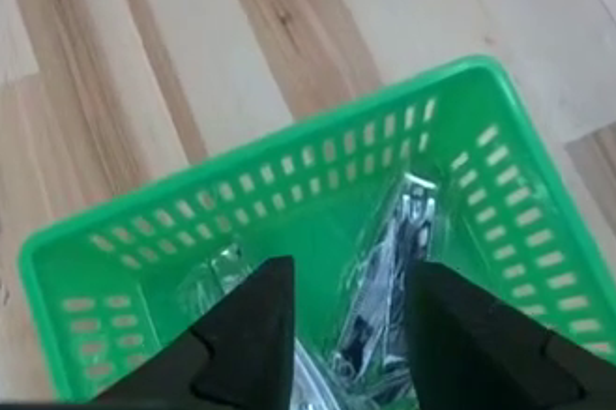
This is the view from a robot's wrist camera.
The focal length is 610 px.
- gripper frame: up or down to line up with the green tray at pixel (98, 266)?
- down
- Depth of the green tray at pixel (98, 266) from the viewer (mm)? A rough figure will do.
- around 199 millimeters
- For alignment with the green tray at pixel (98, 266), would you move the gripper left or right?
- left
